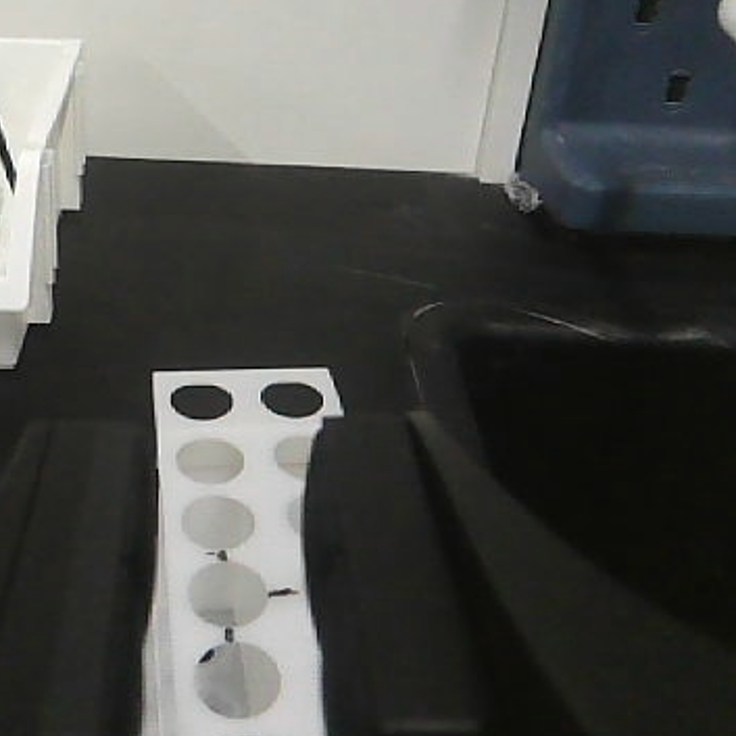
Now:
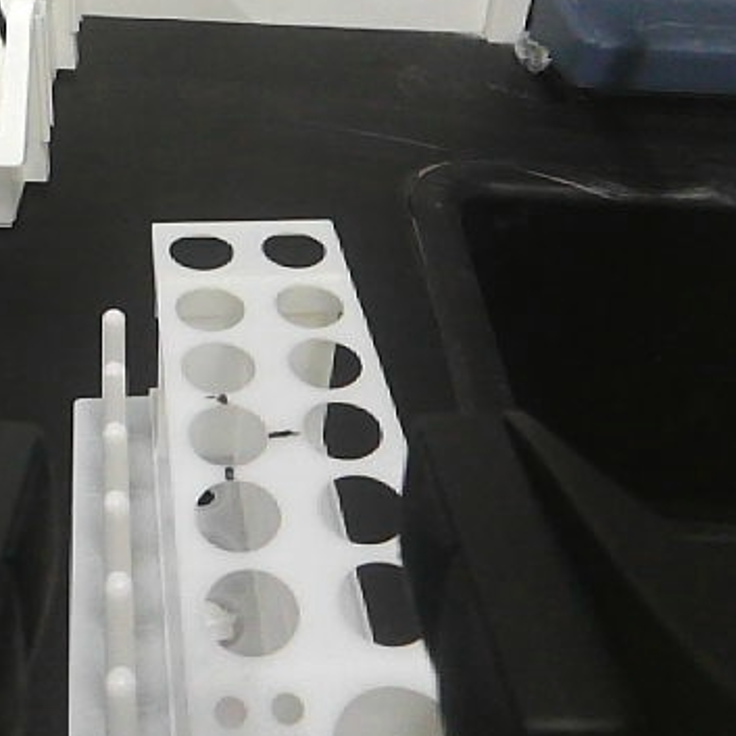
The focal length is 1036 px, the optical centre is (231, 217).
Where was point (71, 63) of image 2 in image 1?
[76, 204]
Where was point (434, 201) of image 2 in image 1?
[432, 342]
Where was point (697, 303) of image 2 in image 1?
[696, 444]
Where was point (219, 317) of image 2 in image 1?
[219, 469]
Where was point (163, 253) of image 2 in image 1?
[164, 403]
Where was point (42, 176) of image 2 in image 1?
[45, 317]
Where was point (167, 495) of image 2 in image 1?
[167, 653]
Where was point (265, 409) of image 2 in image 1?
[264, 566]
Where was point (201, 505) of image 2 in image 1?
[201, 667]
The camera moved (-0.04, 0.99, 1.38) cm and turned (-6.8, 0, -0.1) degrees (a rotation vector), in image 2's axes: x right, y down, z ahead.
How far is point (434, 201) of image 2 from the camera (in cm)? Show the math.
Same point in image 1: (432, 342)
Lens distortion: small
With the camera's turn undone = (432, 342) rotated by (6.8, 0, 0.1) degrees = (430, 219)
Disparity in y = 219 − 201 = 18 px
Pixels from centre = 219 − 217 = 2 px
Depth = (focal length × move down − pixels from centre × move ahead) / disparity = (1036 × 0.99 − 2 × 1.38) / 18 = (1025.64 − 2.76) / 18 = 1022.88 / 18 = 56.8 cm
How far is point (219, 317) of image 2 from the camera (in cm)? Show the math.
Same point in image 1: (219, 469)
Lens distortion: small
With the camera's turn undone = (219, 469) rotated by (6.8, 0, 0.1) degrees = (219, 342)
Disparity in y = 342 − 317 = 25 px
Pixels from centre = 342 − 217 = 125 px
Depth = (focal length × move down − pixels from centre × move ahead) / disparity = (1036 × 0.99 − 125 × 1.38) / 25 = (1025.64 − 172.5) / 25 = 853.14 / 25 = 34.1 cm
